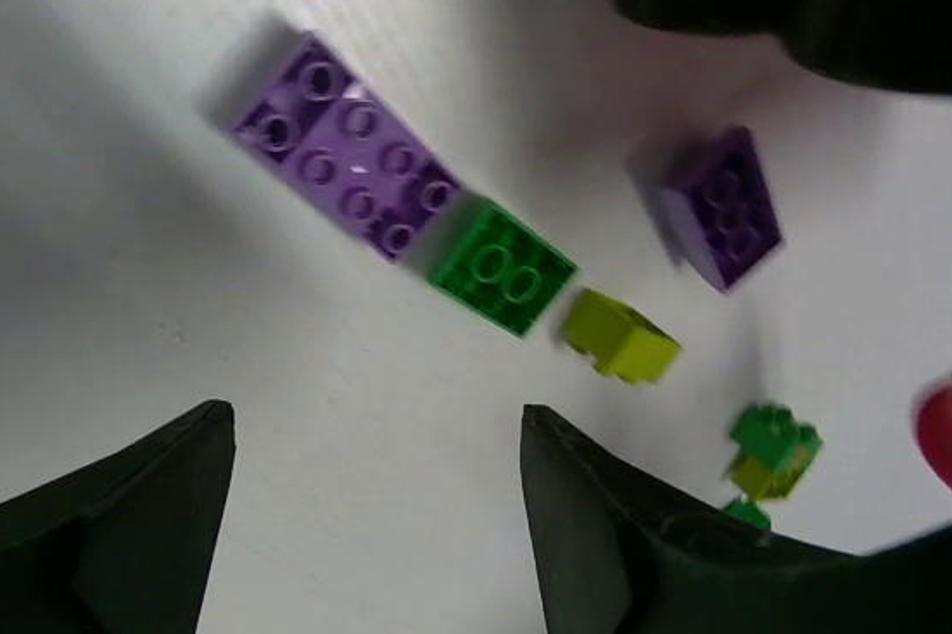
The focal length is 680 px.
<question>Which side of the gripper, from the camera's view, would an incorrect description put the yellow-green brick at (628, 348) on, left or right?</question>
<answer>left</answer>
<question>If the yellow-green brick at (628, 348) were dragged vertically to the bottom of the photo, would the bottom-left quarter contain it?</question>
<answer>no</answer>
